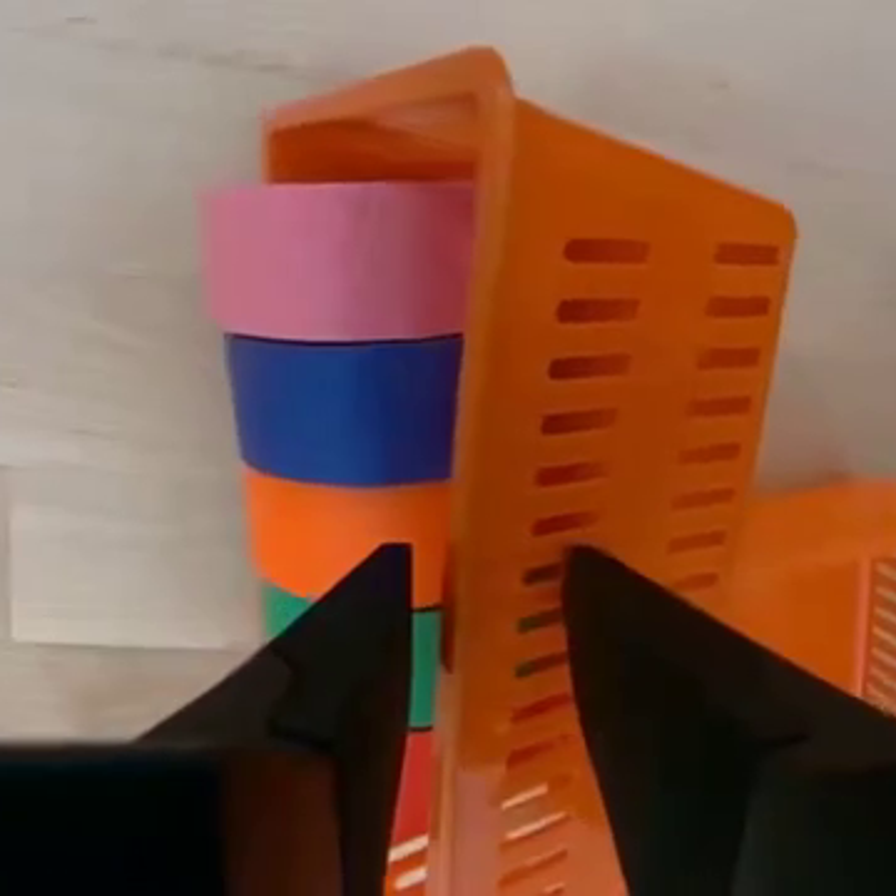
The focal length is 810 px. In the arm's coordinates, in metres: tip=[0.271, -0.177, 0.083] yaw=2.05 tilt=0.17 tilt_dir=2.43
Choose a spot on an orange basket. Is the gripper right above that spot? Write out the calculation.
Orange basket: at (633, 257)
Where the gripper would land: (501, 584)
Gap right in the image ≈ 0.017 m
Gap up in the image ≈ 0.043 m
Image right, in the arm's axes = (cos(yaw), sin(yaw)) = (cos(2.05), sin(2.05)) = (-0.461, 0.887)
Image up, in the arm's axes = (-sin(yaw), cos(yaw)) = (-0.887, -0.461)
Move = gap right * image right + gap up * image up = 0.017 * (-0.461, 0.887) + 0.043 * (-0.887, -0.461) = (-0.046, -0.005) m
Goal = tip + move = (0.271, -0.177) + (-0.046, -0.005) = (0.225, -0.182) m
Length of the move = sqrt((-0.046)^2 + (-0.005)^2) = 0.046 m
Lined up (within 0.02 m)? 0.046 >= 0.02, so no
